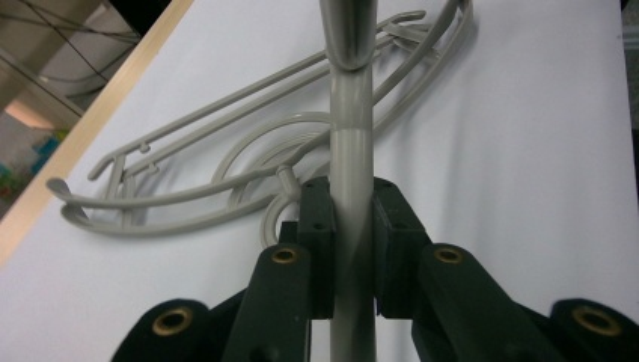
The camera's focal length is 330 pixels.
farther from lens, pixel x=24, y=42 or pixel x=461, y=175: pixel x=24, y=42
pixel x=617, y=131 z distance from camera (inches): 8.6
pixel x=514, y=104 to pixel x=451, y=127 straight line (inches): 2.0
